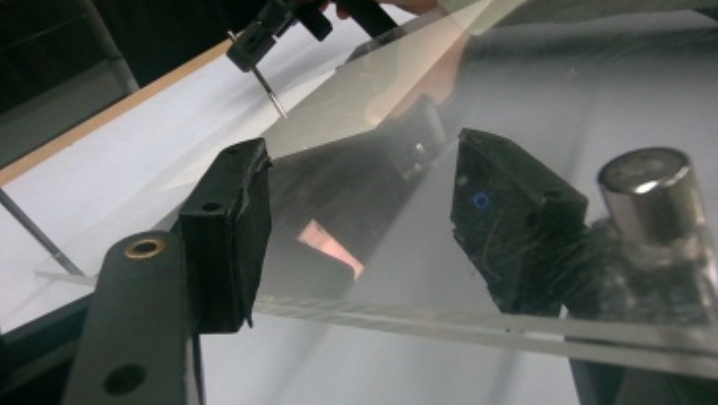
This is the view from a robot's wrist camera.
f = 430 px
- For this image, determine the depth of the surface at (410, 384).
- 16.6 cm
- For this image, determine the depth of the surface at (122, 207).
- 30.0 cm
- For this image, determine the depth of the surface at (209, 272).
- 8.2 cm
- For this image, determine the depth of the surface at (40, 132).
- 158.6 cm
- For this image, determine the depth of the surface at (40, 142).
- 160.4 cm
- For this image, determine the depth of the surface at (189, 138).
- 36.7 cm
